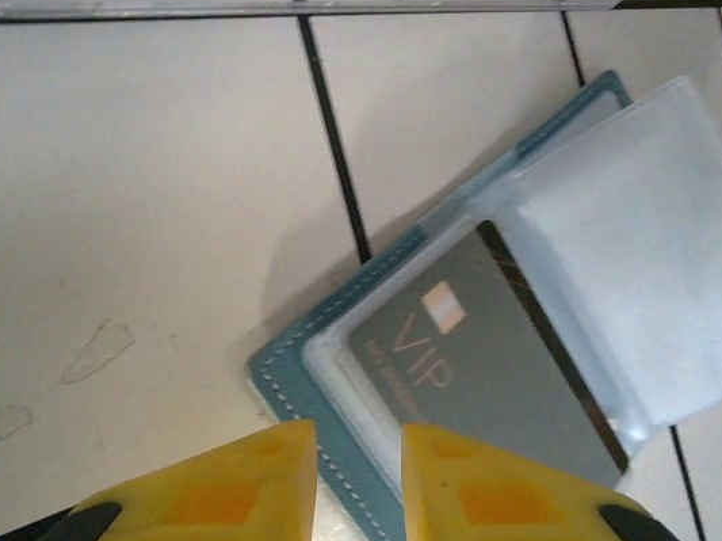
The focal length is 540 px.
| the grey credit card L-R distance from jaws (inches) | right 1.1 |
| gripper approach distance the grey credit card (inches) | 1.6 |
